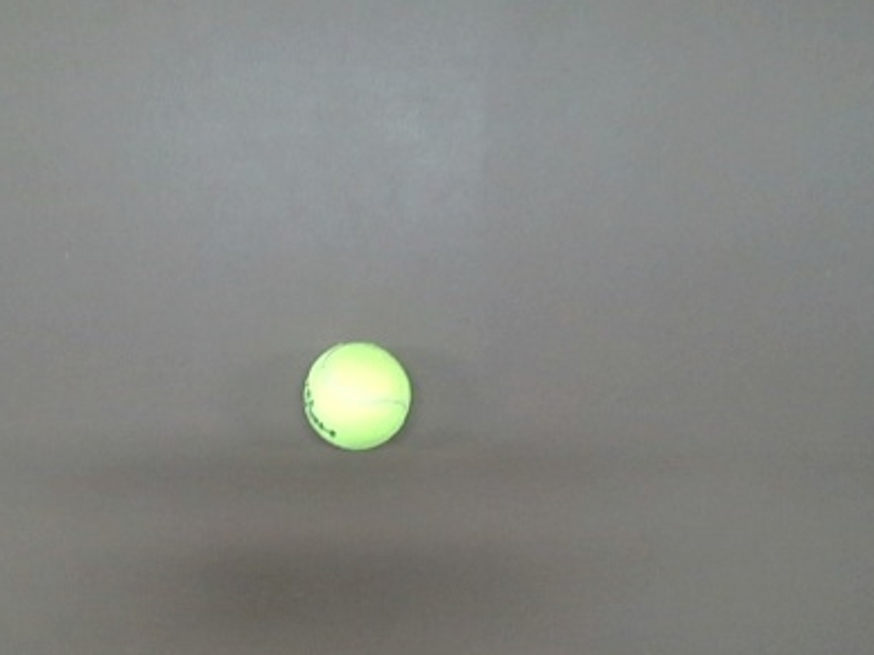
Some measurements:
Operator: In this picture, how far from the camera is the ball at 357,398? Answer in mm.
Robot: 517
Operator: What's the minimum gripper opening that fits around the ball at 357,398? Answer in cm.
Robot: 6.5
